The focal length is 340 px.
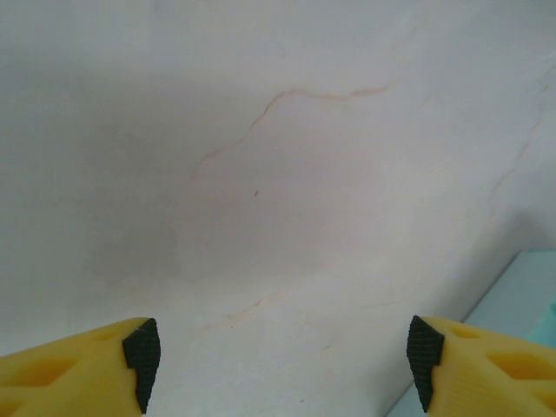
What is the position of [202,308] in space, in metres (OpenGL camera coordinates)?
(-0.033, -0.044, -0.148)

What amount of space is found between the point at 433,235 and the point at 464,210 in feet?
0.10

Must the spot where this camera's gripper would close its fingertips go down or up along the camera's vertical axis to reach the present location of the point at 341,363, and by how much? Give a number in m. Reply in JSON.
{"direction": "down", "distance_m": 0.042}

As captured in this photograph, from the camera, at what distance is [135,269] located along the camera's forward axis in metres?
0.14

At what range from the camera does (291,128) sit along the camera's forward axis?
17.5 centimetres

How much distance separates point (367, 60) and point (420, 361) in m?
0.17

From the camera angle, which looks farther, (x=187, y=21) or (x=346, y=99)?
(x=346, y=99)

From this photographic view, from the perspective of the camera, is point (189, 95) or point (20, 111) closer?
point (20, 111)

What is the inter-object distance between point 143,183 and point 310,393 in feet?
0.40

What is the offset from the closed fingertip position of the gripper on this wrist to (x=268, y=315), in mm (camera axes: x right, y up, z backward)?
(-6, -15, -64)

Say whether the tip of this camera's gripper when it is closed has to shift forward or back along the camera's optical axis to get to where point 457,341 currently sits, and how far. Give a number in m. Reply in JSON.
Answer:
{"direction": "back", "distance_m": 0.020}

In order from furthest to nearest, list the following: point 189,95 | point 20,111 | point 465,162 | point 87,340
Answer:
1. point 465,162
2. point 189,95
3. point 20,111
4. point 87,340

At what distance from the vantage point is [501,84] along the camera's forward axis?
24.2 cm

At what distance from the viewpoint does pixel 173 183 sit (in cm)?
15.0

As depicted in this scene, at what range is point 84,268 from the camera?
0.437 feet

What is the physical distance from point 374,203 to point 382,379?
0.09 metres

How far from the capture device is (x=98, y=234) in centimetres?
13.7

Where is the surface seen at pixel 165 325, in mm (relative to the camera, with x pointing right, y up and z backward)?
(-47, -49, -141)

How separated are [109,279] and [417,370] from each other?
0.12m

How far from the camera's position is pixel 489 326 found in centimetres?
18.7

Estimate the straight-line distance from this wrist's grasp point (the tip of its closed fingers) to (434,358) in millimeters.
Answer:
38

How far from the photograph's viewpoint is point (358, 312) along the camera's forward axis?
0.574ft

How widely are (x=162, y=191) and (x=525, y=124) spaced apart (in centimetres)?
25.6

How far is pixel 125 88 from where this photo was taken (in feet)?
0.48

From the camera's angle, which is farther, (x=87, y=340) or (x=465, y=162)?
(x=465, y=162)

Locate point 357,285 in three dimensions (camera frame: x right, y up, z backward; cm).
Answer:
(4.1, -4.0, -17.7)

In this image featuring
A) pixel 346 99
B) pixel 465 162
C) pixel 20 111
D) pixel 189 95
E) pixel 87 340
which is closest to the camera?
pixel 87 340
